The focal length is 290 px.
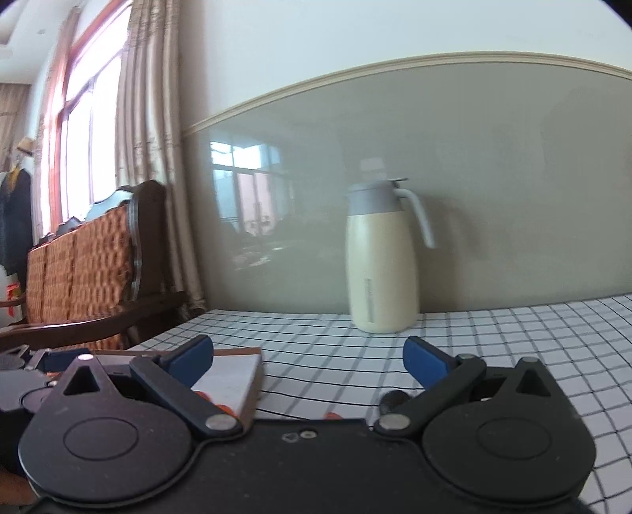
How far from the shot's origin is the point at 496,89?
0.461 metres

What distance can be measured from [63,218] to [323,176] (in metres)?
1.968

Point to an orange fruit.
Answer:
[333,415]

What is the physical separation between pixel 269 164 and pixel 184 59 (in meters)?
0.608

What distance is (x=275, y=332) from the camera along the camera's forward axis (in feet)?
1.959

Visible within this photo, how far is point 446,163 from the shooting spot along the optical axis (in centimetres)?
54.7

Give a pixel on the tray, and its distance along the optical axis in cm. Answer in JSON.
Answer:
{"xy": [233, 380], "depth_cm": 40.3}

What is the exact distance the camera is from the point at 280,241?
2.410ft

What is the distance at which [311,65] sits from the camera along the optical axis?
2.073 ft

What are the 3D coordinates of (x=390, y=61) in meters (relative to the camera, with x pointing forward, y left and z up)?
(0.546, -0.189, 0.482)

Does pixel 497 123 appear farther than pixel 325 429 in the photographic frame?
Yes

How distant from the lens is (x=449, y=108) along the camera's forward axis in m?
0.518

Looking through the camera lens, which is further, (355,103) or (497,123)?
(355,103)

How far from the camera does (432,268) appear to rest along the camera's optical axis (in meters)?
0.595

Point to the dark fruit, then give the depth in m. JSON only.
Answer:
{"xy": [393, 399], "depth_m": 0.277}

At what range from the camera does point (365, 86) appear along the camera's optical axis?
22.95 inches

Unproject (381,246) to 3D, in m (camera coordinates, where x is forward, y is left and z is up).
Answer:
(0.499, -0.124, 0.036)

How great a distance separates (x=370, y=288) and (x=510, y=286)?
32.6 centimetres

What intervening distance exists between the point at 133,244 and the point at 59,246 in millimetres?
727

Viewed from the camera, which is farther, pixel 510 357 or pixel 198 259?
pixel 198 259
